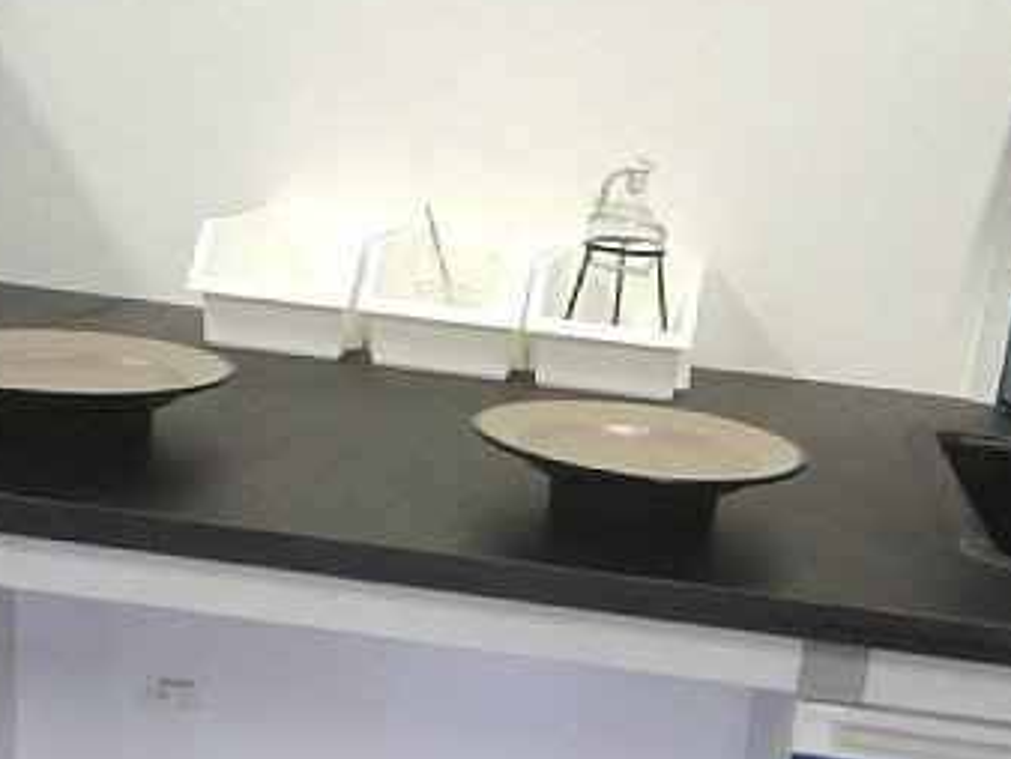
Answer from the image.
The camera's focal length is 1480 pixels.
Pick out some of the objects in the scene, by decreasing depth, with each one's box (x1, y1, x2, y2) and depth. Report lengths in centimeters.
1. white plastic bin: [188, 209, 395, 359], 153.9 cm
2. white plastic bin: [359, 224, 544, 380], 136.9 cm
3. white plastic bin: [526, 248, 706, 400], 136.6 cm

